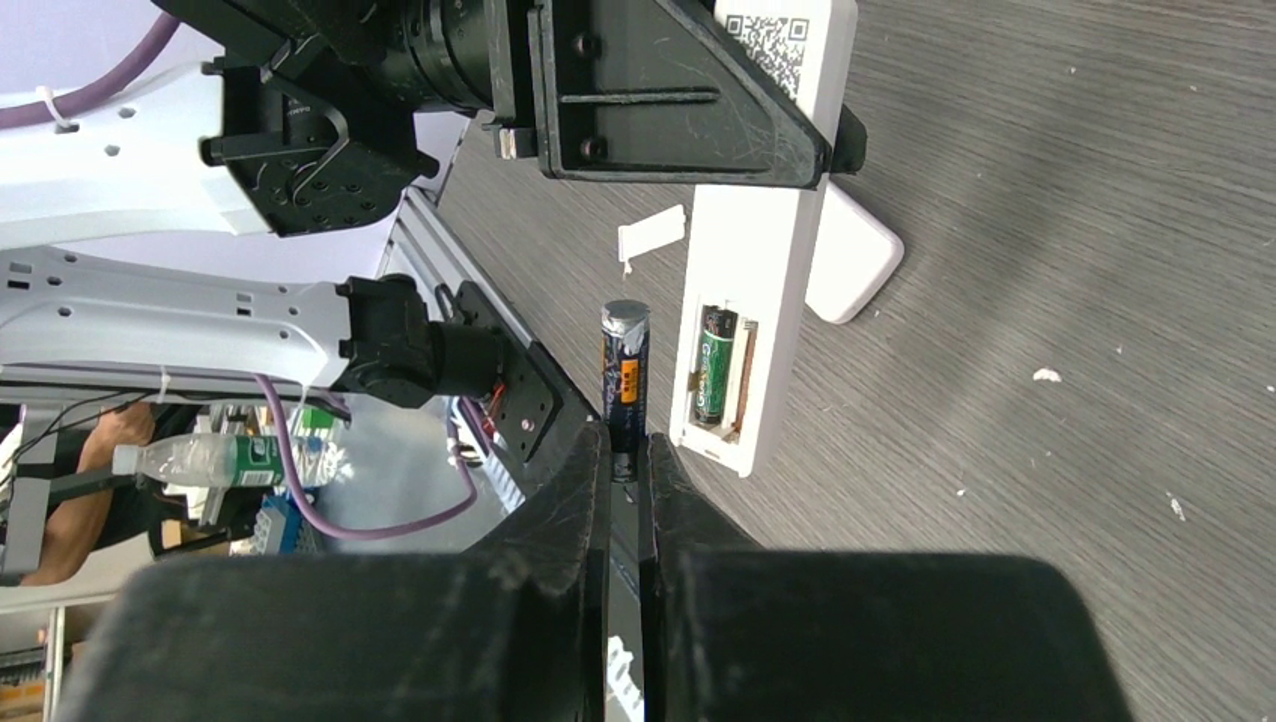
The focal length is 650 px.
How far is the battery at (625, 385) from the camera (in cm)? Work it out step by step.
True size: about 3.2 cm
Edges: (625, 300), (625, 480)
Size in pixels = 480 - 300 = 180 px
Distance from the camera = focal length * true size / size in pixels = 650 * 3.2 / 180 = 11.6 cm
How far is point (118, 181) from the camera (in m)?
0.27
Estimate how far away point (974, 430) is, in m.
0.29
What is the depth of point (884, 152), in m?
0.34
